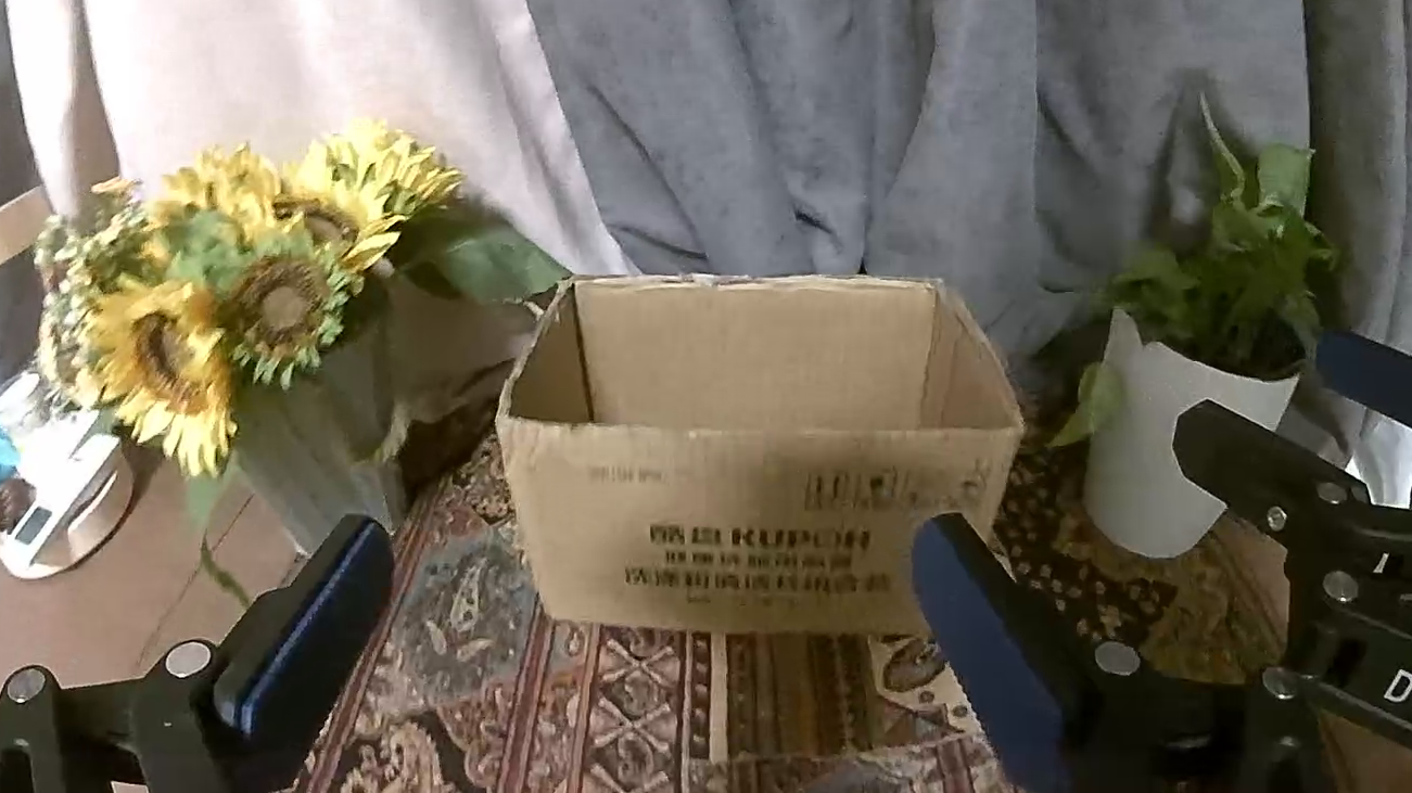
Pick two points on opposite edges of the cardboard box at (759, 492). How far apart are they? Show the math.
Physical size ≈ 20.0 cm
Edge pixels: (758, 632), (761, 280)
Apparent size = sqrt((761 - 758)^2 + (632 - 280)^2) = 352 px
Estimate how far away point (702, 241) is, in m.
0.444
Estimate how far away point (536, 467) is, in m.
0.289
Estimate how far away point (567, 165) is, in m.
0.486
